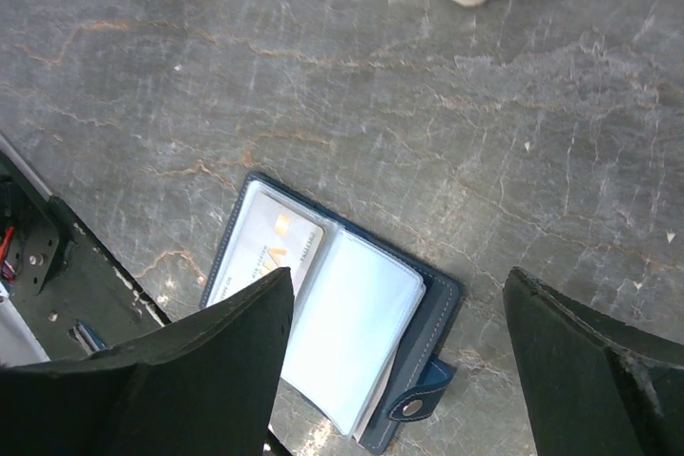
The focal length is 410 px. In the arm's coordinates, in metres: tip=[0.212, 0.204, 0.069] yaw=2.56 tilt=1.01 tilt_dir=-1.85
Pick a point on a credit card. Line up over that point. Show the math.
Credit card: pixel (277, 241)
Spot straight below the gripper: (455, 268)
Offset right in the image ~ -0.105 m
Offset up in the image ~ 0.014 m
Image right, in the arm's axes = (cos(yaw), sin(yaw)) = (cos(2.56), sin(2.56)) = (-0.836, 0.549)
Image up, in the arm's axes = (-sin(yaw), cos(yaw)) = (-0.549, -0.836)
Move = offset right * image right + offset up * image up = -0.105 * (-0.836, 0.549) + 0.014 * (-0.549, -0.836) = (0.080, -0.069) m
Goal = tip + move = (0.212, 0.204) + (0.080, -0.069) = (0.292, 0.135) m
Length of the move = sqrt(0.080**2 + (-0.069)**2) = 0.106 m
Already lined up (within 0.02 m)? 0.106 >= 0.02, so no
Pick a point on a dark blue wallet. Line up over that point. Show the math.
Dark blue wallet: pixel (425, 370)
Spot straight below the gripper: (455, 268)
Offset right in the image ~ -0.014 m
Offset up in the image ~ -0.052 m
Image right, in the arm's axes = (cos(yaw), sin(yaw)) = (cos(2.56), sin(2.56)) = (-0.836, 0.549)
Image up, in the arm's axes = (-sin(yaw), cos(yaw)) = (-0.549, -0.836)
Move = offset right * image right + offset up * image up = -0.014 * (-0.836, 0.549) + (-0.052) * (-0.549, -0.836) = (0.040, 0.036) m
Goal = tip + move = (0.212, 0.204) + (0.040, 0.036) = (0.252, 0.240) m
Length of the move = sqrt(0.040**2 + 0.036**2) = 0.054 m
Already lined up (within 0.02 m)? 0.054 >= 0.02, so no
